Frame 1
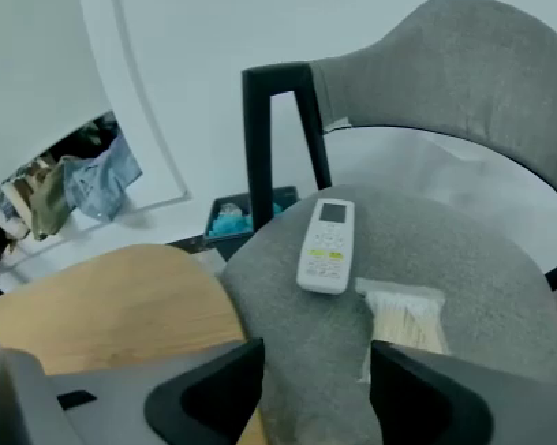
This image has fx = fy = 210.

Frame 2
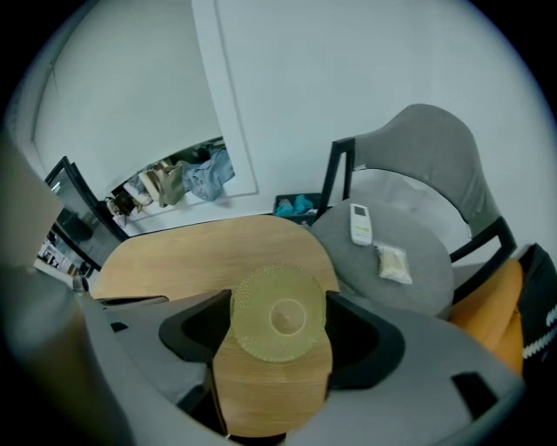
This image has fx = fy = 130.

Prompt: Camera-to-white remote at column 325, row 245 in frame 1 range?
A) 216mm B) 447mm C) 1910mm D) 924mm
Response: A

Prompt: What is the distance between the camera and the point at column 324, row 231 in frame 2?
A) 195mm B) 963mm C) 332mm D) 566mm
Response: C

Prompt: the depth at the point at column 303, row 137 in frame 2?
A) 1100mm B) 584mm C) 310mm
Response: B

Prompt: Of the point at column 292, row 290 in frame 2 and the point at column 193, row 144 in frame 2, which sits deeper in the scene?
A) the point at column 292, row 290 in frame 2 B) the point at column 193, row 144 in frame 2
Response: B

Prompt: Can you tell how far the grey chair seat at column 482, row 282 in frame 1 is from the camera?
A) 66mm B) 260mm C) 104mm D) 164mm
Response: D

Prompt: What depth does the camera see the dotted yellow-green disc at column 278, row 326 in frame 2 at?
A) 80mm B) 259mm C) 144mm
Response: A

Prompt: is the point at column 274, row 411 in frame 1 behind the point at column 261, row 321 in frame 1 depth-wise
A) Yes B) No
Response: B

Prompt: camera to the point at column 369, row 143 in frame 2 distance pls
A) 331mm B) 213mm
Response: A

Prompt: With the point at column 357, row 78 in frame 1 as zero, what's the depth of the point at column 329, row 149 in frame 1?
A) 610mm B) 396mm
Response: B

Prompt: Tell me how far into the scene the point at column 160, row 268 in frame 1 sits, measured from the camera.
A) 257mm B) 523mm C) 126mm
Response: A

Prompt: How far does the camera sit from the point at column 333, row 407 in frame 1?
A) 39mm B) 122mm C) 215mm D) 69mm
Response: B

